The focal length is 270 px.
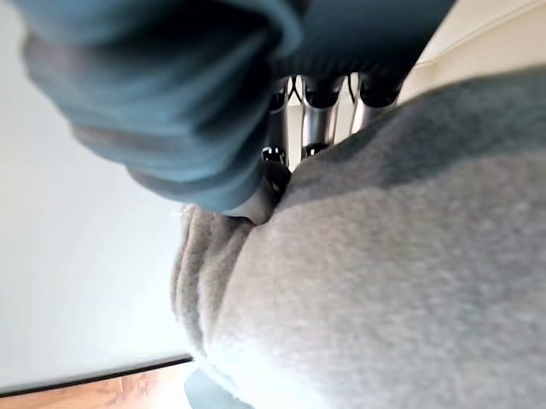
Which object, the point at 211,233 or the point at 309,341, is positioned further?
the point at 211,233

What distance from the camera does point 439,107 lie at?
66mm

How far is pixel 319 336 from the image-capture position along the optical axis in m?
0.079

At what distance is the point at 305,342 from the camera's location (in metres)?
0.081

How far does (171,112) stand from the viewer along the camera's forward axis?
49 millimetres

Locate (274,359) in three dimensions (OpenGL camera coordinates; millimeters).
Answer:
(4, -45, -85)

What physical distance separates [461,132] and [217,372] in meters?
0.106

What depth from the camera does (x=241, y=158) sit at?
0.214ft

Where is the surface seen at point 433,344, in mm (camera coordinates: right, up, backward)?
(38, -28, -60)

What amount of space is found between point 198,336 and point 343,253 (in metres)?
0.064

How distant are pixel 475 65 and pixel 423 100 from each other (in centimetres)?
43.8

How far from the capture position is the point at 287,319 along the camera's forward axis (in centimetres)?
8.4

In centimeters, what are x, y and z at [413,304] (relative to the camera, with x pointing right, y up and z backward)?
(3.5, -2.0, -6.1)

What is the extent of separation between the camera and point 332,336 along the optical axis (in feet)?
0.251

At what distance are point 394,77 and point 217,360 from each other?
0.373ft

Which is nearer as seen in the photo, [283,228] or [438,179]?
[438,179]

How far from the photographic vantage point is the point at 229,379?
99 millimetres

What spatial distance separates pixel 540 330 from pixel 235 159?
0.065 meters

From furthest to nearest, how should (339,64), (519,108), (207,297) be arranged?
(207,297) > (339,64) > (519,108)

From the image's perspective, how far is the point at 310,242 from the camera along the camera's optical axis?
83mm

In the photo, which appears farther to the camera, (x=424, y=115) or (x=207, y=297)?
(x=207, y=297)

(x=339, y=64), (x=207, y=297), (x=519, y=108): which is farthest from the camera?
(x=207, y=297)

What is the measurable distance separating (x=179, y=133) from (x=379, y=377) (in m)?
0.078
